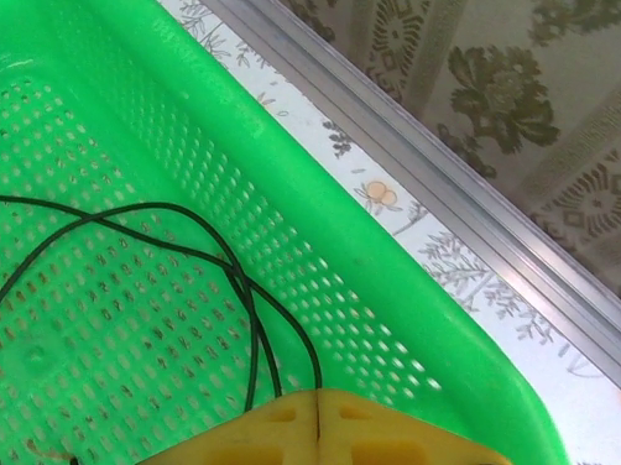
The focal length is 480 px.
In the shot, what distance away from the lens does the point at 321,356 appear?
21.5 centimetres

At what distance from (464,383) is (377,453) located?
0.073m

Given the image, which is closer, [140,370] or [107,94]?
[140,370]

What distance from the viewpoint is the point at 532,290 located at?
0.905 feet

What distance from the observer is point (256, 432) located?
0.241 feet

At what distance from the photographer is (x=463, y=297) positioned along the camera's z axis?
0.236m

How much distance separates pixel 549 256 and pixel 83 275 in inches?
10.11

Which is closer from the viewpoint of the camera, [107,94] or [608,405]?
[608,405]

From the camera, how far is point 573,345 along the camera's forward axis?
0.228 meters

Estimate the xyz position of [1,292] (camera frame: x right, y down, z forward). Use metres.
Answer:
(-0.148, 0.029, 0.229)

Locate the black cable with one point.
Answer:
[249, 301]

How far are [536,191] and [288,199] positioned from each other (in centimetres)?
17.8

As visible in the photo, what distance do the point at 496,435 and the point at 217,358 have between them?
131 mm

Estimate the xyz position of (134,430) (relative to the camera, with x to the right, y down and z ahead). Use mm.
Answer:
(-79, 89, 215)

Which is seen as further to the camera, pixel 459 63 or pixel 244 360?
pixel 459 63

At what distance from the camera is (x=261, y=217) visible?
7.06 inches

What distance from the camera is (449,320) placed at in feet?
0.442

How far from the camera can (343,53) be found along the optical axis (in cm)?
33.2
